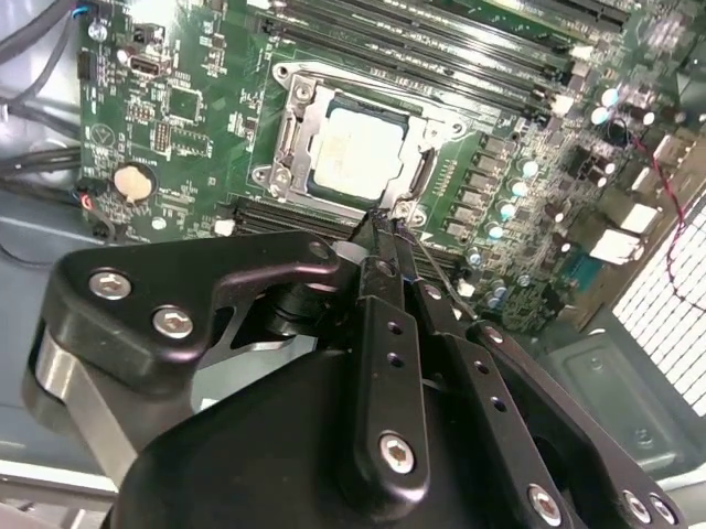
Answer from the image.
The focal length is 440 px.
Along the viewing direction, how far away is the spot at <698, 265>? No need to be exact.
20 cm from the camera.

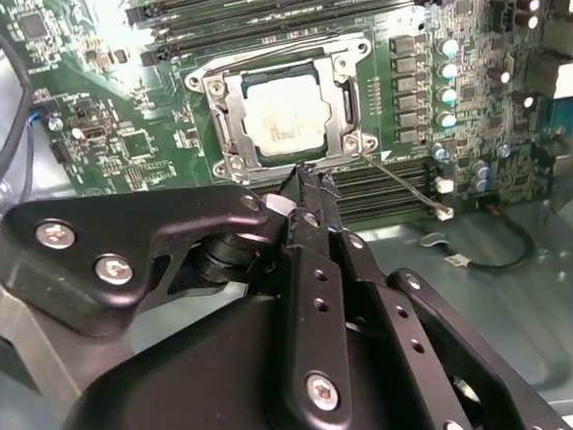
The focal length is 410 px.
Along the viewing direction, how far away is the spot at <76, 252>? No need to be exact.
7 cm from the camera.

